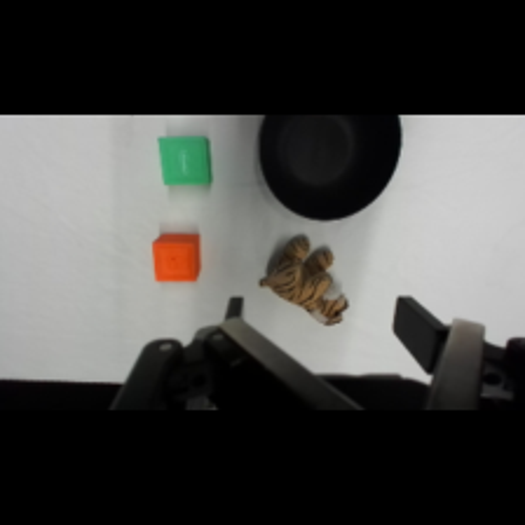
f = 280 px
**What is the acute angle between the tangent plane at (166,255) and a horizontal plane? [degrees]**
3

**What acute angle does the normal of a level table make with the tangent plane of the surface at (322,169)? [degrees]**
89

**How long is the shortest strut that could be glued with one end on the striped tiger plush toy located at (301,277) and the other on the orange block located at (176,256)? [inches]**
3.5

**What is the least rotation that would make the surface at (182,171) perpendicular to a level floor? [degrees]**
84

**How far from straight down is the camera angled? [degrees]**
18

